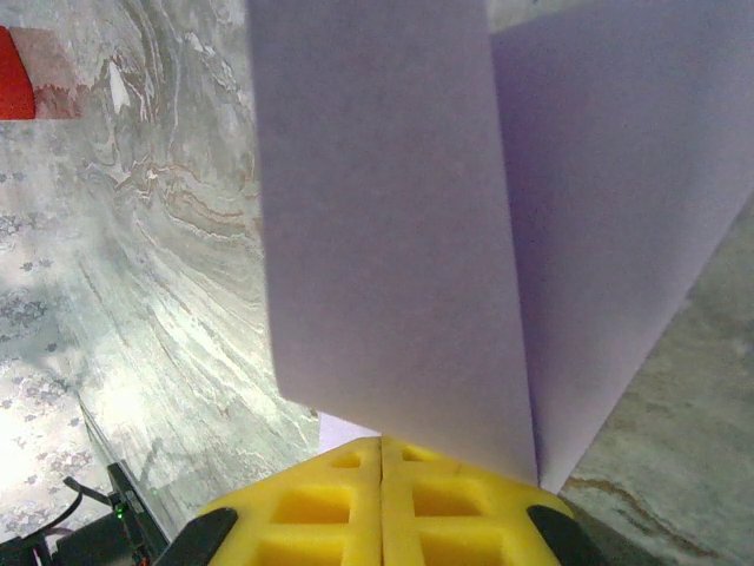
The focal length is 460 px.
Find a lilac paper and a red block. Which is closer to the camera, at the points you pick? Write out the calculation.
Lilac paper: pixel (627, 97), depth ≈ 4.8 cm
Red block: pixel (21, 100), depth ≈ 30.8 cm
Compare the depths: 4.8 < 30.8
Answer: lilac paper
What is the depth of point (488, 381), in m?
0.069
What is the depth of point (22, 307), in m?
0.608
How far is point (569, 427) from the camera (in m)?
0.062
